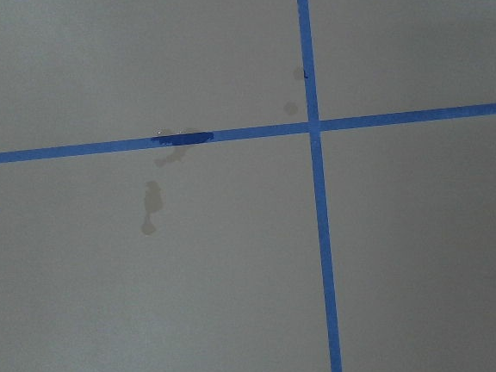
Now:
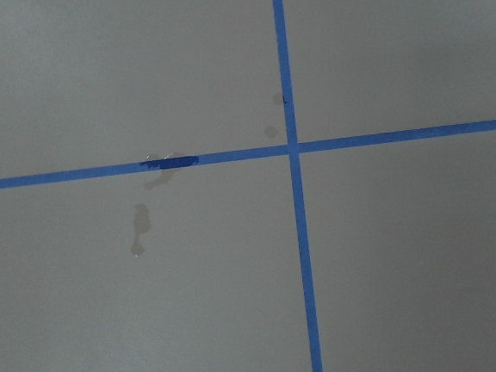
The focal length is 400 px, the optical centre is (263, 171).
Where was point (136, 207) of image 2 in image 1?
[147, 184]
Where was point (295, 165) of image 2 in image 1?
[316, 144]
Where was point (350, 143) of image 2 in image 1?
[374, 121]
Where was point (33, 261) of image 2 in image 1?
[38, 239]
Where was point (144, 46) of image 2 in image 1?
[157, 12]
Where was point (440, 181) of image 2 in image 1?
[469, 164]
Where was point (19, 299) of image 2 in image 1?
[24, 278]
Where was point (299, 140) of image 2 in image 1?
[320, 118]
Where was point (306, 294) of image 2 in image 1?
[323, 278]
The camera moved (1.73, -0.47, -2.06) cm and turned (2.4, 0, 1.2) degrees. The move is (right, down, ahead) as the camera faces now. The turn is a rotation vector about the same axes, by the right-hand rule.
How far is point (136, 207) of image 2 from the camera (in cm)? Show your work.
Same point in image 1: (147, 184)
Lens distortion: small
Without the rotation = (147, 184) rotated by (-2.4, 0, -1.2) degrees = (147, 203)
Shift in x = 147 - 136 = 11 px
Pixels from centre = 147 - 263 = -116 px
Depth = (focal length * move right - pixels from centre * move ahead) / shift = (400 * 1.73 - (-116) * (-2.06)) / 11 = (692 - 238.96) / 11 = 453.04 / 11 = 41.2 cm
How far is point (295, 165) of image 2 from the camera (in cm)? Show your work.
Same point in image 1: (316, 144)
Lens distortion: small
Without the rotation = (316, 144) rotated by (-2.4, 0, -1.2) degrees = (315, 160)
Shift in x = 315 - 295 = 20 px
Pixels from centre = 315 - 263 = 52 px
Depth = (focal length * move right - pixels from centre * move ahead) / shift = (400 * 1.73 - 52 * (-2.06)) / 20 = (692 - (-107.12)) / 20 = 799.12 / 20 = 40.0 cm
